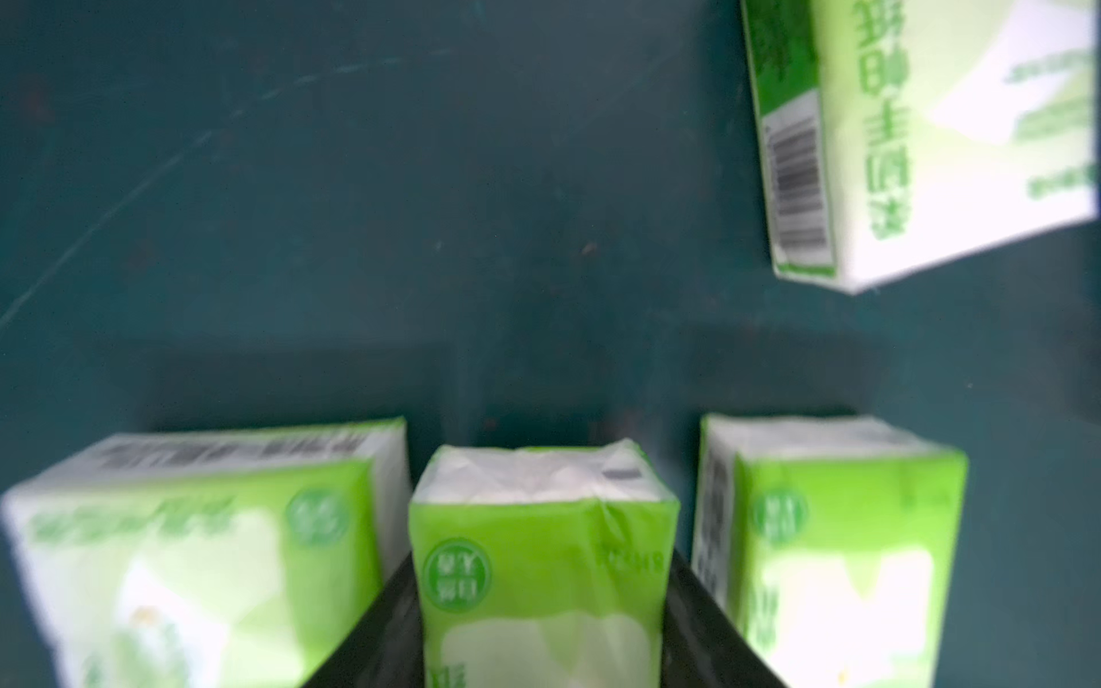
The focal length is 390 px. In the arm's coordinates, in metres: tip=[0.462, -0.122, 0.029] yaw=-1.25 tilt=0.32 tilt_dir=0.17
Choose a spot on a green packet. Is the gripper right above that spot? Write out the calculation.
Green packet: at (537, 494)
Spot straight below the gripper: (545, 552)
Gap right in the image ≈ -0.002 m
Gap up in the image ≈ 0.026 m
Image right, in the arm's axes = (cos(yaw), sin(yaw)) = (cos(-1.25), sin(-1.25)) = (0.315, -0.949)
Image up, in the arm's axes = (-sin(yaw), cos(yaw)) = (0.949, 0.315)
Move = gap right × image right + gap up × image up = -0.002 × (0.315, -0.949) + 0.026 × (0.949, 0.315) = (0.024, 0.010) m
New position = tip + move = (0.462, -0.122) + (0.024, 0.010) = (0.486, -0.112) m
Distance to move = √(0.024² + 0.010²) = 0.026 m
Lined up (within 0.02 m)? 0.026 ≥ 0.02, so no
